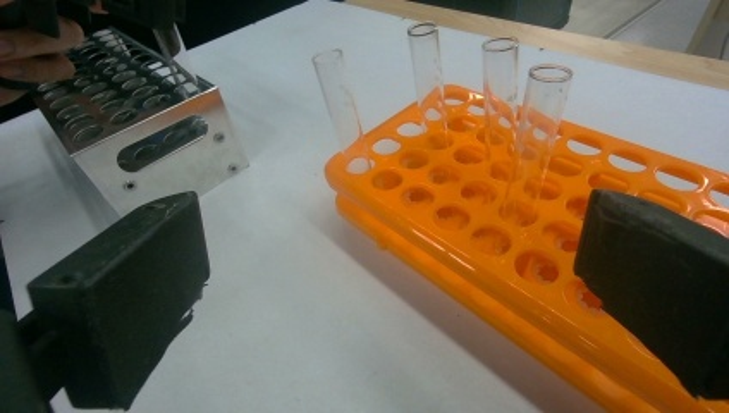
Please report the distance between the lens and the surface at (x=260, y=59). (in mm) About 468 mm.
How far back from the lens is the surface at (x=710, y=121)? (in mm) About 280 mm.
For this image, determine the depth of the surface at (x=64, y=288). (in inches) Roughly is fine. About 2 in.
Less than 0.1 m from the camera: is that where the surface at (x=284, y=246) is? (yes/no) No.
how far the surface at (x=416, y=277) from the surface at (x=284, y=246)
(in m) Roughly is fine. About 0.09 m.
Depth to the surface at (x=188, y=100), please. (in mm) About 257 mm.
